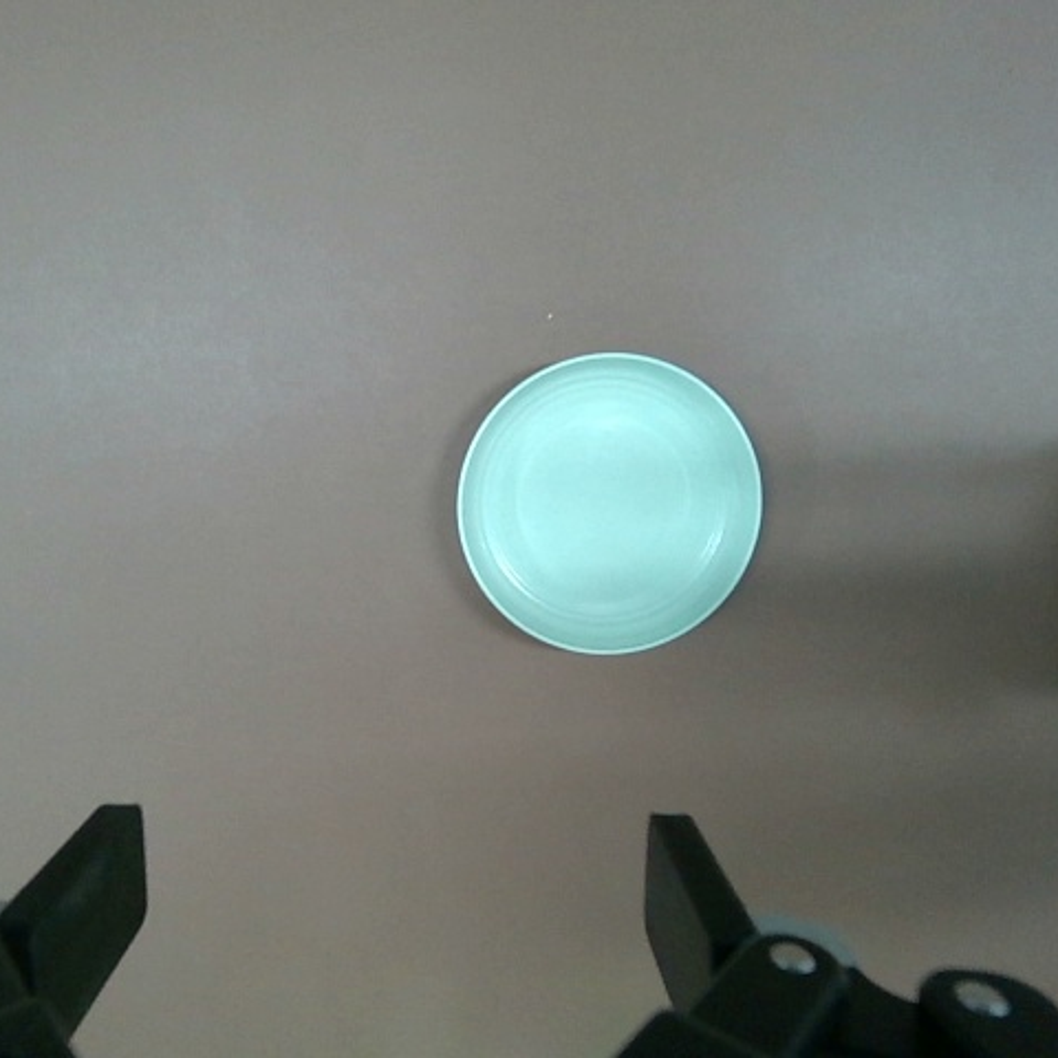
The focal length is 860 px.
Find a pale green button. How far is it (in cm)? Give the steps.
Location: (611, 479)
Opposite edges: (459, 503), (761, 503)
Size in the image = 761 - 459 = 302 px
Physical size ≈ 18.2 cm
Distance from the camera = focal length * physical size / size in the image = 860 * 18.2 / 302 = 51.8 cm
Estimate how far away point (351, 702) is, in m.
0.562
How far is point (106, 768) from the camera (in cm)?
57.5
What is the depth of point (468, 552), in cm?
53.0
